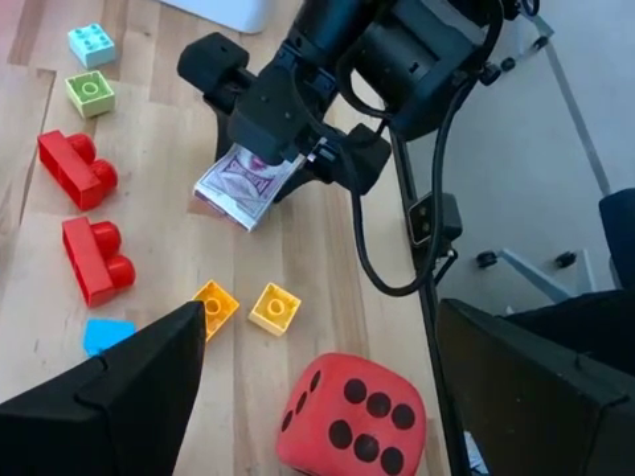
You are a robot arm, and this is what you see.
less depth (the spot at pixel (605, 164) vs the spot at pixel (491, 302)) = The spot at pixel (491, 302)
nearer item, the spot at pixel (42, 77) vs the spot at pixel (599, 197) = The spot at pixel (42, 77)
the spot at pixel (535, 68) depth = 7.7ft
point-to-point distance the spot at pixel (42, 77)–the spot at pixel (595, 209) = 7.2ft
the spot at pixel (252, 110) distance to camera = 1.0ft
